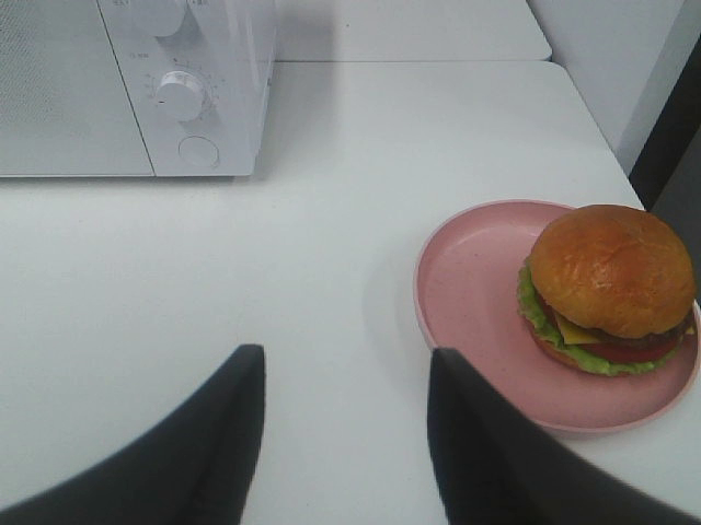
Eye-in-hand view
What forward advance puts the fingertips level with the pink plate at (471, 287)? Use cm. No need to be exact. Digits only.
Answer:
29
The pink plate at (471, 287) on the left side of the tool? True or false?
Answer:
false
